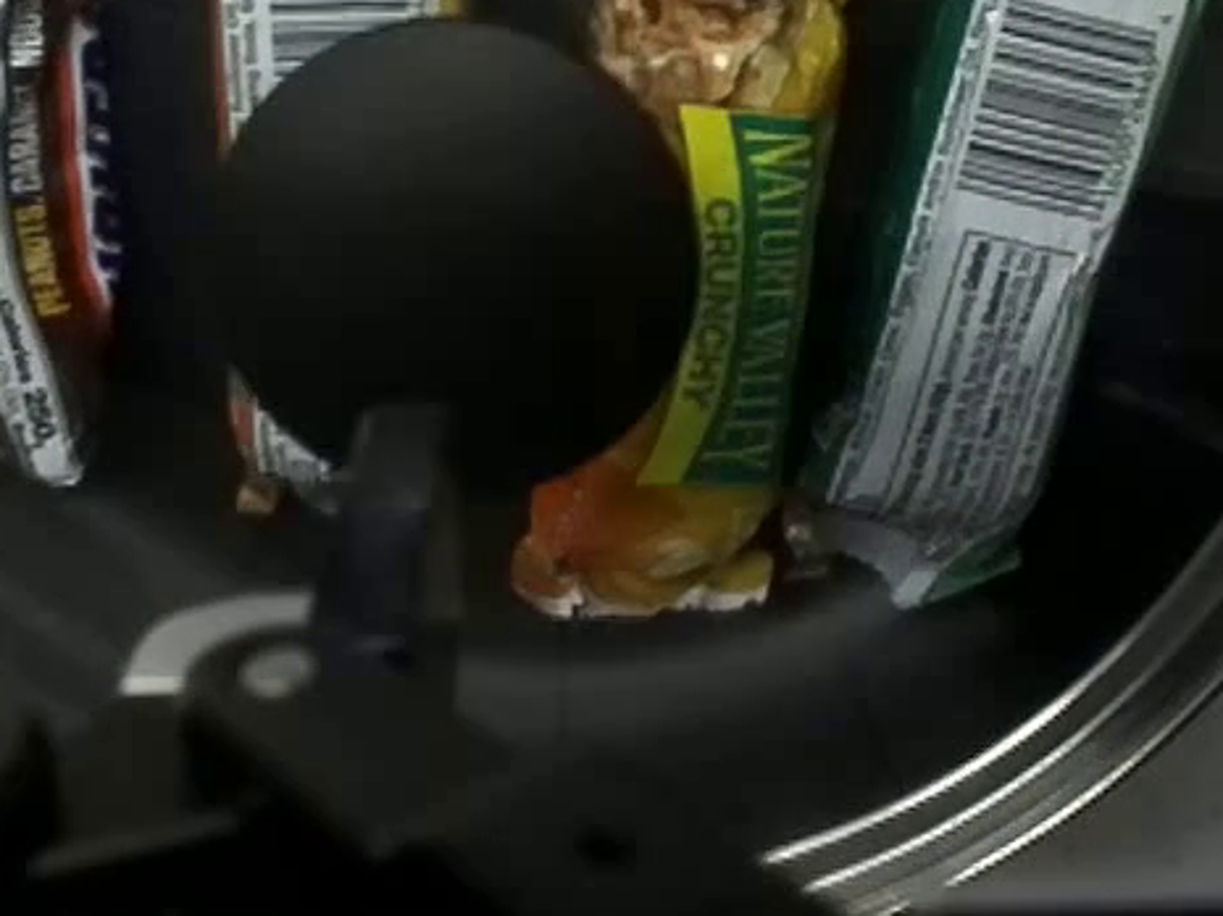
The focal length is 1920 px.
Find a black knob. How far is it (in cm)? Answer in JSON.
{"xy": [458, 246], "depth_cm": 21.8}
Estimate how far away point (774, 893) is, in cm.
8.6
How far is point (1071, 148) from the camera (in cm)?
30.8
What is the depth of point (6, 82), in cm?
31.4
